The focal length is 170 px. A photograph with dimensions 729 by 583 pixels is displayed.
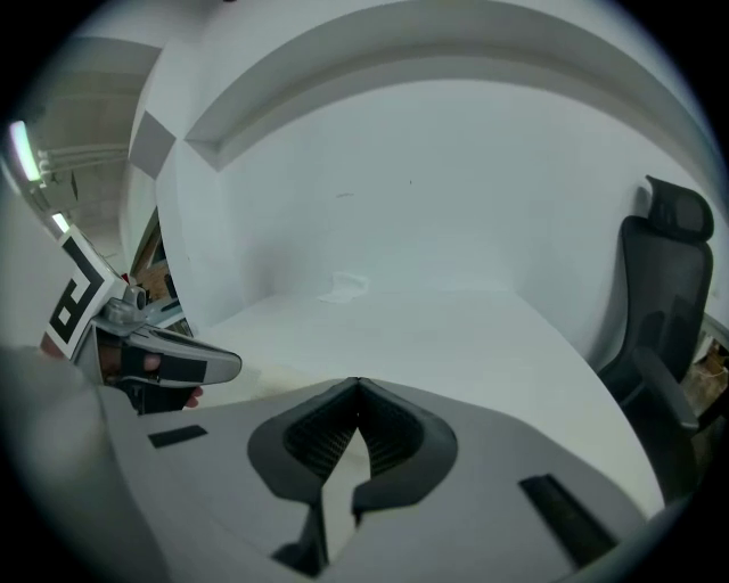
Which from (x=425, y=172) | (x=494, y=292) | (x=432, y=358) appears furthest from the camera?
(x=494, y=292)

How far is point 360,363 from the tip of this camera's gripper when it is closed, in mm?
142

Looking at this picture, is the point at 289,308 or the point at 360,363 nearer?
the point at 360,363

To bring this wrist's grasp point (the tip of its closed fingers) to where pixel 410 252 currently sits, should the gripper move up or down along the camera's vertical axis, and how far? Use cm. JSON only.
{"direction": "up", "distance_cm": 15.4}

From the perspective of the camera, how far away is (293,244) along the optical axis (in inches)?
20.45

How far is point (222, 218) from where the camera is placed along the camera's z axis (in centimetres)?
57.1

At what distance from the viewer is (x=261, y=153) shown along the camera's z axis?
17.05 inches

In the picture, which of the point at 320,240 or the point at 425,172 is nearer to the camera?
the point at 425,172

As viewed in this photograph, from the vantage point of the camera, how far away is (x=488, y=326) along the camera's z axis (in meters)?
0.269

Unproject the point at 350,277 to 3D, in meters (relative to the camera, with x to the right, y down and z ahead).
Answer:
(-0.041, -0.043, 0.496)

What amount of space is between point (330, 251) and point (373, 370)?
365 millimetres

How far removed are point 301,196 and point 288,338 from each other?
400 millimetres

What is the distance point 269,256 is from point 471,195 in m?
0.642

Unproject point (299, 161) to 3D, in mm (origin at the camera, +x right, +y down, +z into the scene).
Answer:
(-190, -383, 414)

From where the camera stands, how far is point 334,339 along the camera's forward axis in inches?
11.95

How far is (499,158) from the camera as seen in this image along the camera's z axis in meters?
0.271

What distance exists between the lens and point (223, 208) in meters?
0.563

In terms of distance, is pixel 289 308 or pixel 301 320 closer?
pixel 301 320

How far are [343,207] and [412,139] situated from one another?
0.244 m

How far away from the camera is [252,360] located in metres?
0.262

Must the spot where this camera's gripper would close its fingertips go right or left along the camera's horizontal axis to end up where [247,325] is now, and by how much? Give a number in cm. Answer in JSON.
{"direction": "left", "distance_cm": 28.9}

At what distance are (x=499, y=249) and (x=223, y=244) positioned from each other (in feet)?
3.116

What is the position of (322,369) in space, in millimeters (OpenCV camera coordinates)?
(-60, 113, 235)

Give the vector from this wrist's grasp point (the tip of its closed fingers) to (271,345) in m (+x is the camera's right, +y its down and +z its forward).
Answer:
(-0.172, 0.051, 0.196)

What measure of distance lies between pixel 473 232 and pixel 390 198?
0.216 meters

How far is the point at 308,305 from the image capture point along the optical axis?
0.466 metres

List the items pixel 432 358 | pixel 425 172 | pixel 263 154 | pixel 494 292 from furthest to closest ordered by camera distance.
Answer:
1. pixel 263 154
2. pixel 494 292
3. pixel 425 172
4. pixel 432 358
